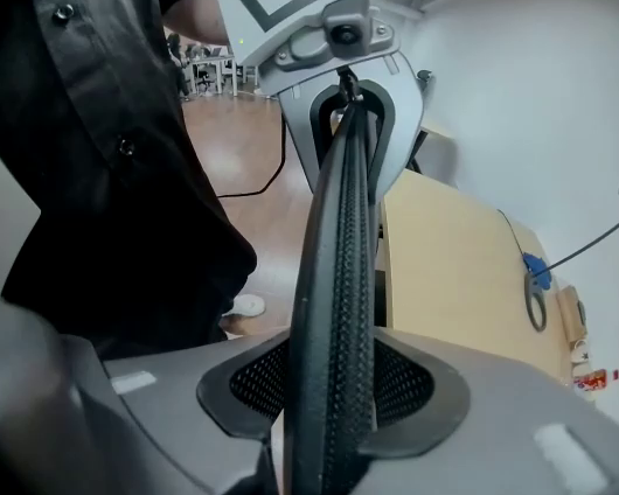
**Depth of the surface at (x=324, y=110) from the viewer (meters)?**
0.109 m

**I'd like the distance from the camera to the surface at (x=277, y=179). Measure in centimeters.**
157.9 cm

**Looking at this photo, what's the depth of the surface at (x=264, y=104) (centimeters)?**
260.6 cm

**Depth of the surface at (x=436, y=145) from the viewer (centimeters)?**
161.9 cm

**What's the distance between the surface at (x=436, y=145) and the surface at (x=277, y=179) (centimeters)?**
192.4 cm

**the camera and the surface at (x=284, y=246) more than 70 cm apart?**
yes

